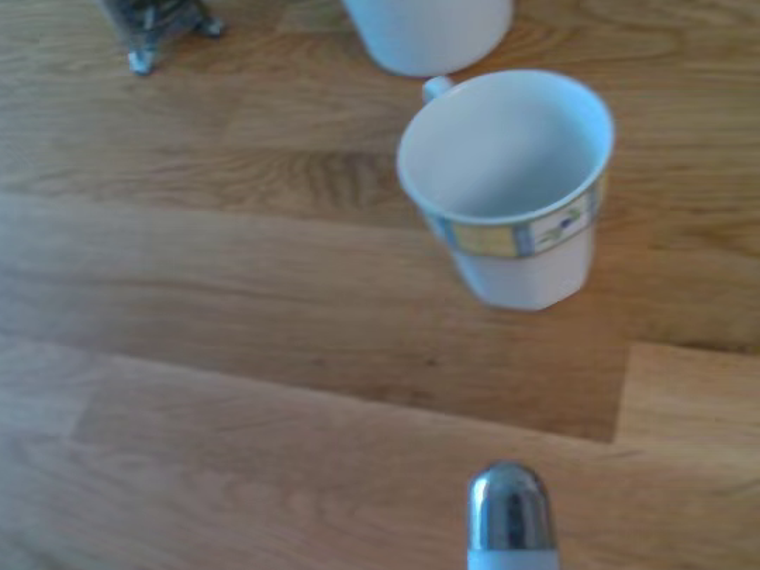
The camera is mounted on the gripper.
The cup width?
3.2 inches
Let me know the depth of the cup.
15.7 inches
